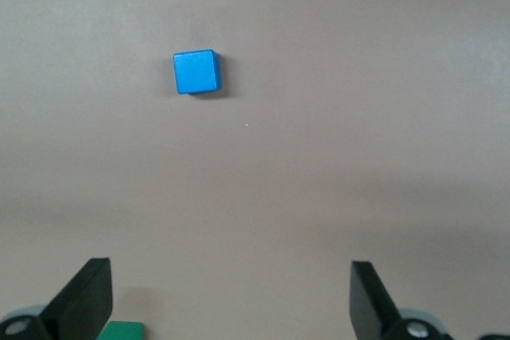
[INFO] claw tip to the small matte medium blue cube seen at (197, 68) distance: 36.1 cm
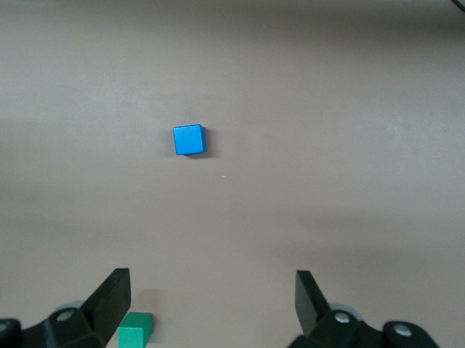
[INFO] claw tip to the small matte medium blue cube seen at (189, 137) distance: 36.0 cm
